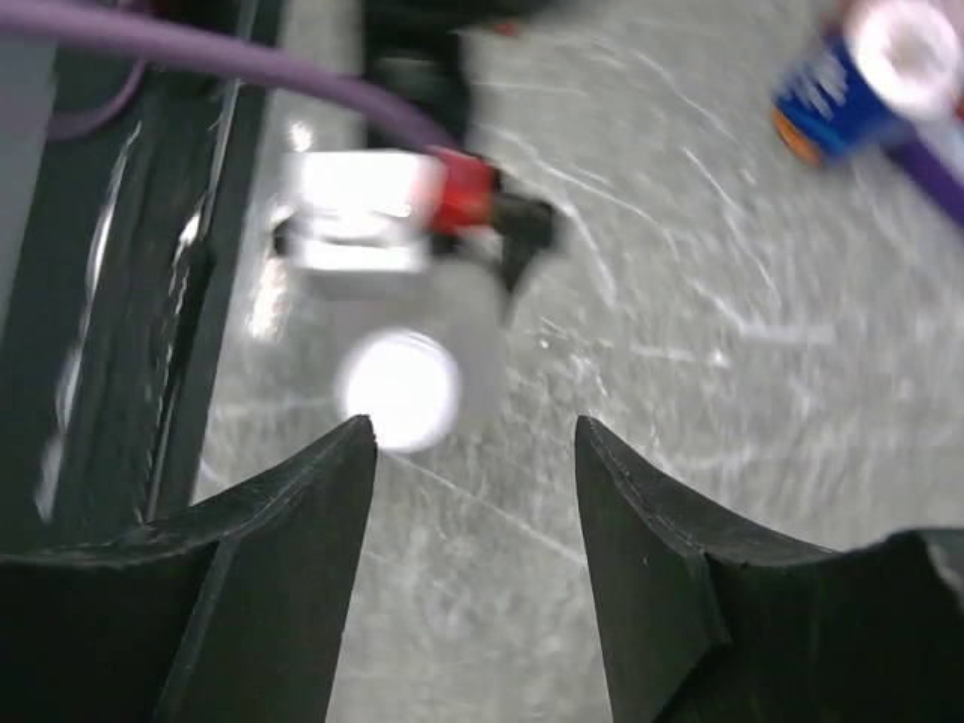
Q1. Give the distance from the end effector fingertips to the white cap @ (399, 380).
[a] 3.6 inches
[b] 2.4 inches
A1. b

